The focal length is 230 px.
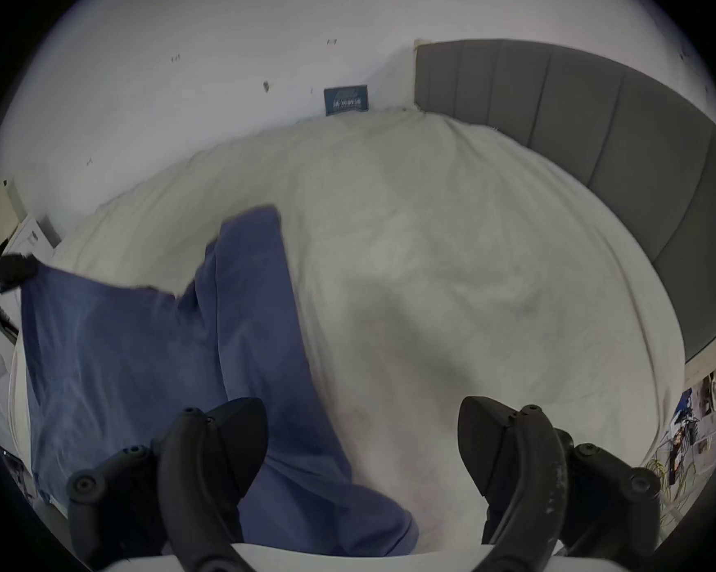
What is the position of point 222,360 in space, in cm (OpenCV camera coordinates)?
(-10.1, 5.4, 14.8)

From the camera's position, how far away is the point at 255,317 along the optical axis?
16.9 centimetres

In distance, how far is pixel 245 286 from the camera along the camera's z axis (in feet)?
0.609

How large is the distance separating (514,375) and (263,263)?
0.225 m

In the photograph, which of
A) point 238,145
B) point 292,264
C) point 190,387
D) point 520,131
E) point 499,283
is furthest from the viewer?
point 238,145

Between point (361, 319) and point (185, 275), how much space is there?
7.96 inches

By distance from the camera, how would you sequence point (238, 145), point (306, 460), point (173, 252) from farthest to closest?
point (238, 145) > point (173, 252) > point (306, 460)

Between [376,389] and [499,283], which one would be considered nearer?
[376,389]

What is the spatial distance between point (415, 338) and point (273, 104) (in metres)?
1.008

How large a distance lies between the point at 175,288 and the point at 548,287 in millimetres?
380

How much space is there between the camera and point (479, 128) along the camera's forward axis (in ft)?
1.317

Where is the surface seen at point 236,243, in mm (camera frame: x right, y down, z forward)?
(-123, -44, 213)

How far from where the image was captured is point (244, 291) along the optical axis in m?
0.182

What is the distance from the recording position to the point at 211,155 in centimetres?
55.3

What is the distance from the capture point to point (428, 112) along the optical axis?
628mm

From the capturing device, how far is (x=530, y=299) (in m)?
0.166

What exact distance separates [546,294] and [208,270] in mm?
318

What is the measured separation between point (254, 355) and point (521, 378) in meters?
0.192

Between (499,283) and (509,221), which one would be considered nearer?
(499,283)

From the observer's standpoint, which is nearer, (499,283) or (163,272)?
(499,283)

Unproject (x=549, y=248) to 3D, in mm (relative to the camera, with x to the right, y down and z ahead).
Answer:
(209, -43, 196)

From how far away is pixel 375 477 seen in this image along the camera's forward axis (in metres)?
0.104

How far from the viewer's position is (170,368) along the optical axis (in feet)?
0.500
